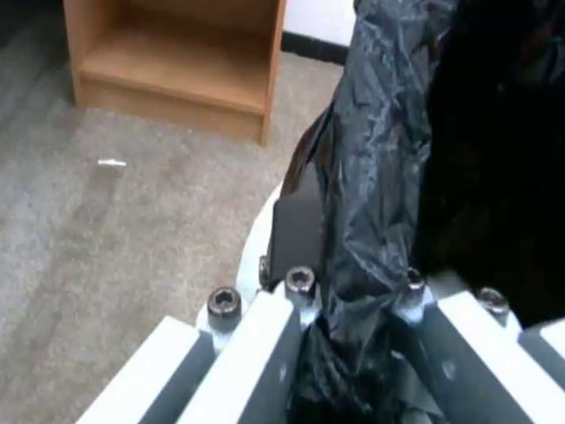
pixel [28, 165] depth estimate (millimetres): 653
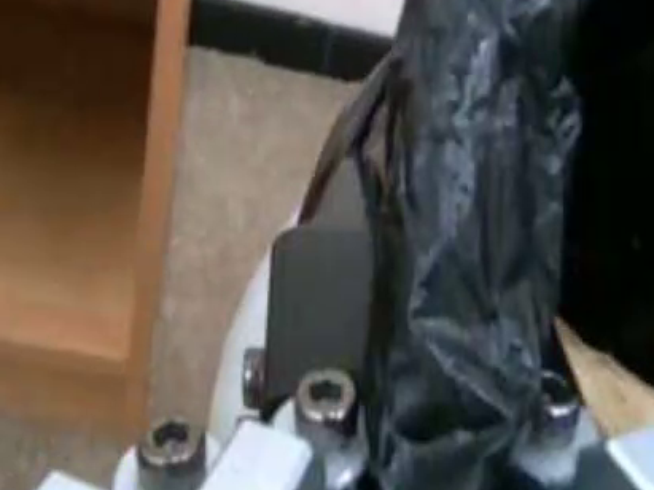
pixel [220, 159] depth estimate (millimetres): 704
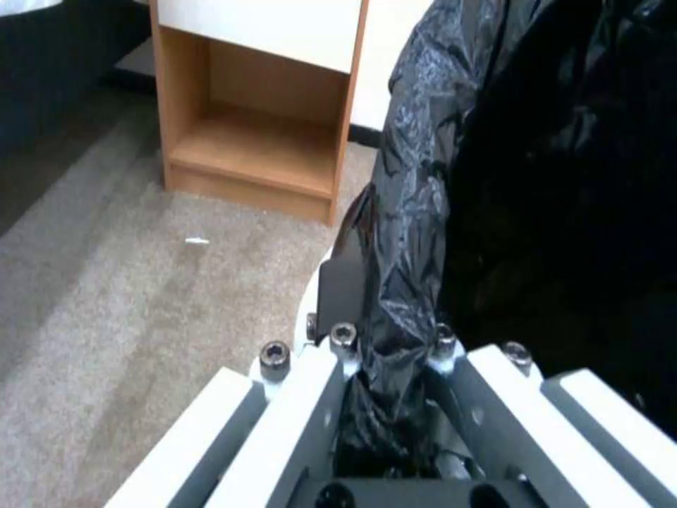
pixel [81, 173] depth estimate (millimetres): 760
